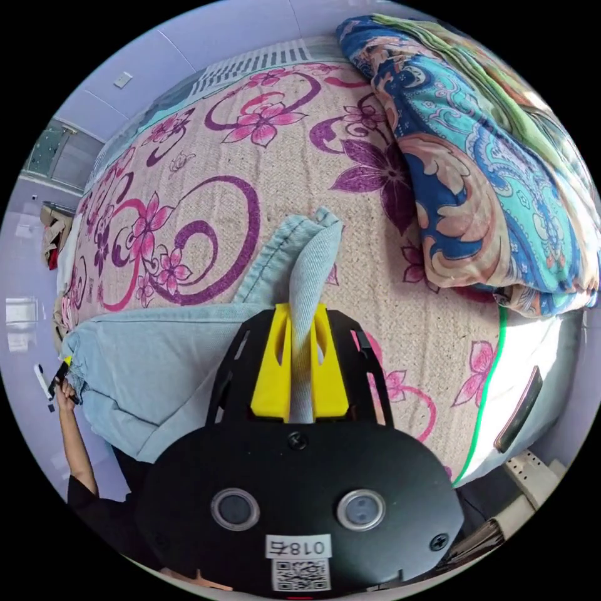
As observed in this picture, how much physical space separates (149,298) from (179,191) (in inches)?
7.70

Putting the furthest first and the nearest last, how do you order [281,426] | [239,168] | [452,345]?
[239,168], [452,345], [281,426]

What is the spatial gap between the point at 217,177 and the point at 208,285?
0.173 m

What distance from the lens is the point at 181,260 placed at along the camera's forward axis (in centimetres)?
22.5

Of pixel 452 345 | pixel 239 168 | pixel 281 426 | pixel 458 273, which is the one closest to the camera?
pixel 281 426

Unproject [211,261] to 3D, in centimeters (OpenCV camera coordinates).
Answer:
(-12.4, -6.0, 21.8)

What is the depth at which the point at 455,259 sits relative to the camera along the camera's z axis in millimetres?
116

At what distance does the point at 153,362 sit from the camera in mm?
230

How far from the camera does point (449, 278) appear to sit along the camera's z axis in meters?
0.130

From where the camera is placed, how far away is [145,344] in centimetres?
23.1

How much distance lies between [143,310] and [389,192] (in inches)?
16.32

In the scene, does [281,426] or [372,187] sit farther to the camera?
[372,187]

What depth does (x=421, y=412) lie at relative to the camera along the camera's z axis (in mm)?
180

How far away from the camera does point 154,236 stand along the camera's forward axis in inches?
9.18

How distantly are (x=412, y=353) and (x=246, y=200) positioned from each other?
290 mm

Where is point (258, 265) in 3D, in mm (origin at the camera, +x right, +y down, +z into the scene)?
(-52, -48, 199)

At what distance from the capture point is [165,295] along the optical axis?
231 millimetres

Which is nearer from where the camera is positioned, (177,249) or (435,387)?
(435,387)

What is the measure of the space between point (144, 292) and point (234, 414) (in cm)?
32.1

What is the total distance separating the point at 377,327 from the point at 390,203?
151 mm

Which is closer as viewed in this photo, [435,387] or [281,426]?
[281,426]

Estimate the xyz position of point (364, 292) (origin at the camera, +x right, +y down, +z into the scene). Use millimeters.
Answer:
(70, -16, 192)

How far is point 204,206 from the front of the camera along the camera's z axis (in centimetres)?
21.7
